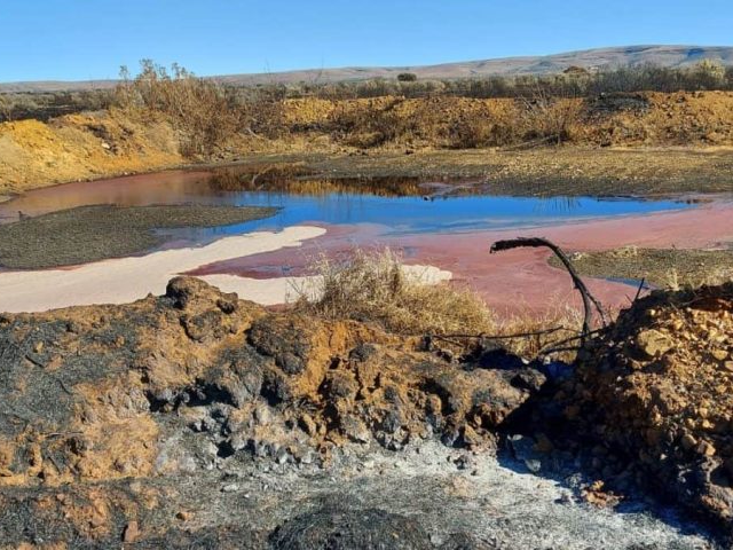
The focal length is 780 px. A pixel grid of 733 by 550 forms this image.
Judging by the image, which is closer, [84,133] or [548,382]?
[548,382]

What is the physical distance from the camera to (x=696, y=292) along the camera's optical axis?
5.29 m

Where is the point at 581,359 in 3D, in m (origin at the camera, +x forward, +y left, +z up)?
(5.34, -1.48, -0.58)

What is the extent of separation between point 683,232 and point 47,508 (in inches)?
522

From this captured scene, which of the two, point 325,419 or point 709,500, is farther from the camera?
point 325,419

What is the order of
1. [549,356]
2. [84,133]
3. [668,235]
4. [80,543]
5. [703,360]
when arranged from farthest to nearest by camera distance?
[84,133] → [668,235] → [549,356] → [703,360] → [80,543]

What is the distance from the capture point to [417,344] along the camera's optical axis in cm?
603

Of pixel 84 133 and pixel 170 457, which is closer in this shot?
pixel 170 457

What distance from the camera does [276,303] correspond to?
1064 centimetres

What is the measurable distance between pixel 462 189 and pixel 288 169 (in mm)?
9815

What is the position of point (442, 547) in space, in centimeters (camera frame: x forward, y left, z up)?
(381, -37, -133)

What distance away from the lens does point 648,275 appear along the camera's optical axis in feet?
36.3

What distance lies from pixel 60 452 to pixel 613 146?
30.2 metres

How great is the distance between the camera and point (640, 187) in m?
20.9

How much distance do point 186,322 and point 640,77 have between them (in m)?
52.6

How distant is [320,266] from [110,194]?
60.5 ft

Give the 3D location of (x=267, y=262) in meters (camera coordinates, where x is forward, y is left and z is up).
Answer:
(13.65, 1.73, 0.21)

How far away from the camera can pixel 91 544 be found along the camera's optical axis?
3814mm

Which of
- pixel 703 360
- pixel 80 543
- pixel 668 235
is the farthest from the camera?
pixel 668 235

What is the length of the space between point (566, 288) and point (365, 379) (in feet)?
20.4

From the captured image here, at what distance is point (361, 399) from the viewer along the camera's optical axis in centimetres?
504

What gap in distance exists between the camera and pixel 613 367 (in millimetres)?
4919

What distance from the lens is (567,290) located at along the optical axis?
10536 mm
